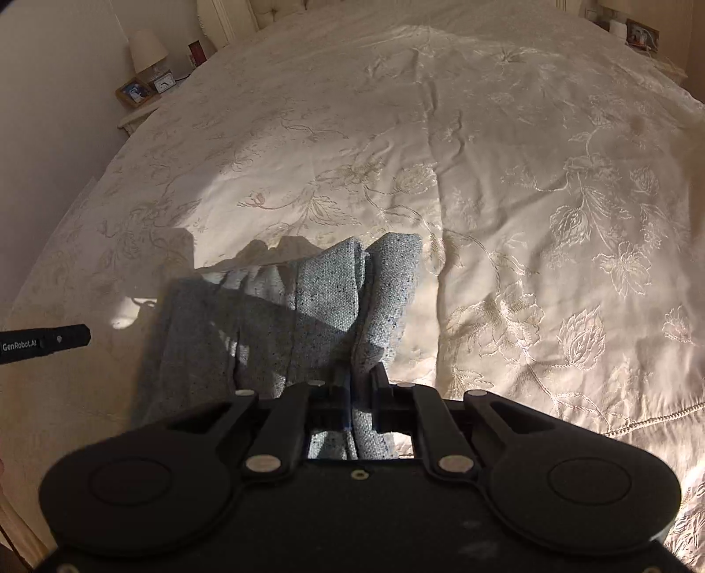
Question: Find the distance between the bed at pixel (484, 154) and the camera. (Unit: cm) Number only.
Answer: 37.4

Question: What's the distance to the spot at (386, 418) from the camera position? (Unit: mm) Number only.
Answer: 98

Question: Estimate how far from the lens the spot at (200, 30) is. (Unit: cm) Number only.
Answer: 113.7

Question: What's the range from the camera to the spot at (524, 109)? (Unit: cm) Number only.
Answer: 43.4

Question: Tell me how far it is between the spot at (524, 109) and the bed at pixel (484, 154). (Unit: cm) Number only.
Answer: 17.6

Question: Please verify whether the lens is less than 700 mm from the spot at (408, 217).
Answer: Yes

